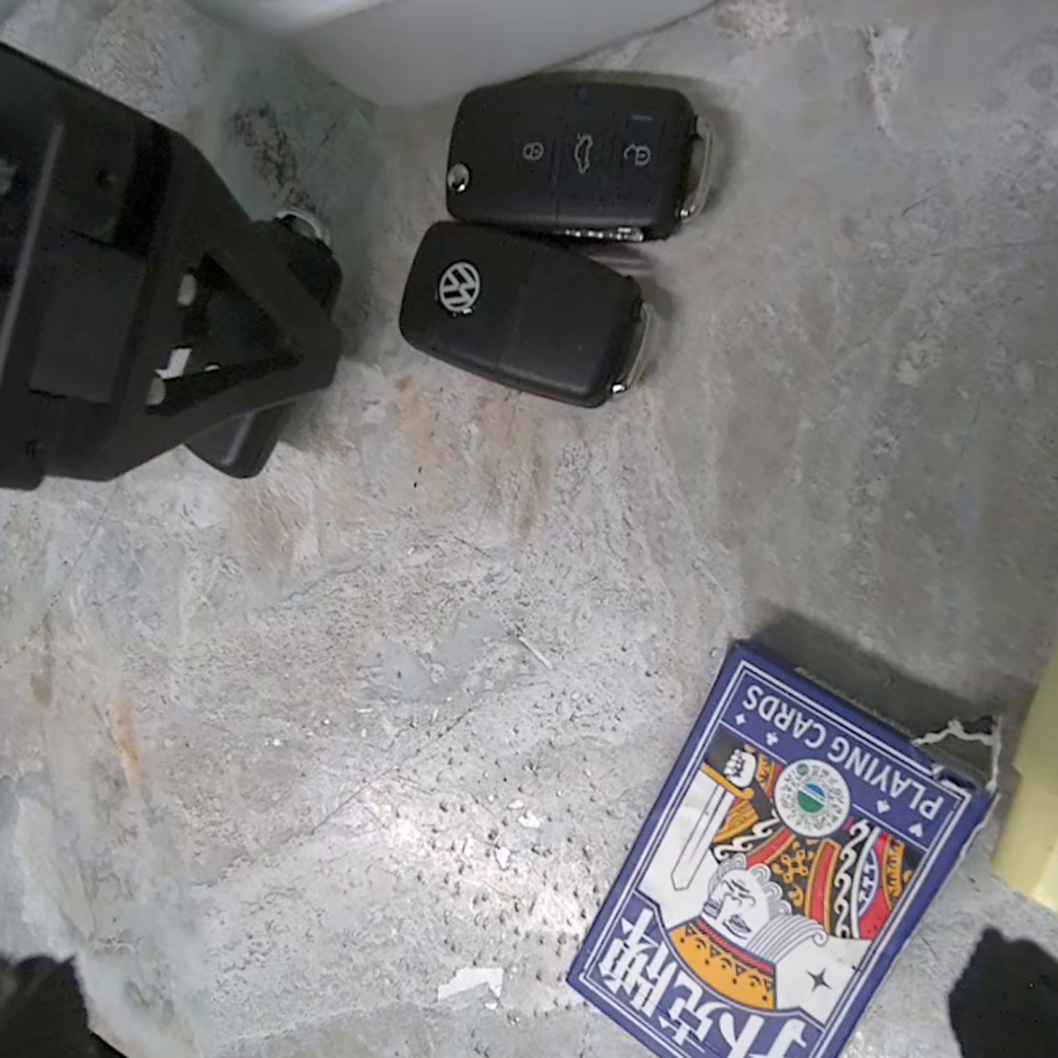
What would the blue playing-card pack seen at x=807, y=833 measure tip to tip? No need to be exact. Answer in a sentence. -> End to end, the blue playing-card pack seen at x=807, y=833 spans about 86 millimeters.
